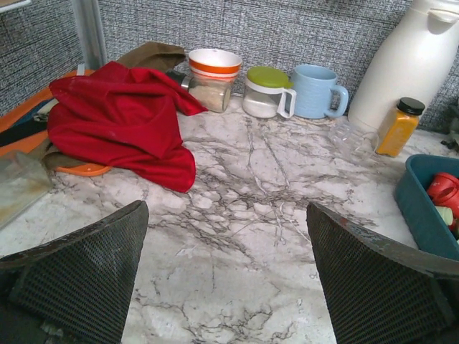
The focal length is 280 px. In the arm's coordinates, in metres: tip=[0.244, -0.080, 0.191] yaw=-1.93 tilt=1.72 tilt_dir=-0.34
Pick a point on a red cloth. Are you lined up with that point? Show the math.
Red cloth: pixel (113, 117)
Where the gripper would land if lowered vertically: (198, 333)
Gap right in the image ~ -0.155 m
Gap up in the image ~ 0.276 m
Image right, in the arm's axes = (cos(yaw), sin(yaw)) = (cos(-1.93), sin(-1.93)) = (-0.352, -0.936)
Image up, in the arm's axes = (-sin(yaw), cos(yaw)) = (0.936, -0.352)
Move = gap right * image right + gap up * image up = -0.155 * (-0.352, -0.936) + 0.276 * (0.936, -0.352) = (0.313, 0.048) m
Target = tip + move = (0.244, -0.080) + (0.313, 0.048) = (0.557, -0.032) m
Distance to move = sqrt(0.313**2 + 0.048**2) = 0.317 m
Lined up (within 0.02 m)? 0.317 >= 0.02, so no
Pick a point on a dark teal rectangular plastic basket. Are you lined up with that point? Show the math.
Dark teal rectangular plastic basket: pixel (432, 236)
Where the gripper would land if lowered vertically: (198, 333)
Gap right in the image ~ 0.287 m
Gap up in the image ~ 0.110 m
Image right, in the arm's axes = (cos(yaw), sin(yaw)) = (cos(-1.93), sin(-1.93)) = (-0.352, -0.936)
Image up, in the arm's axes = (-sin(yaw), cos(yaw)) = (0.936, -0.352)
Move = gap right * image right + gap up * image up = 0.287 * (-0.352, -0.936) + 0.110 * (0.936, -0.352) = (0.002, -0.307) m
Target = tip + move = (0.244, -0.080) + (0.002, -0.307) = (0.246, -0.387) m
Distance to move = sqrt(0.002**2 + (-0.307)**2) = 0.307 m
Lined up (within 0.02 m)? 0.307 >= 0.02, so no
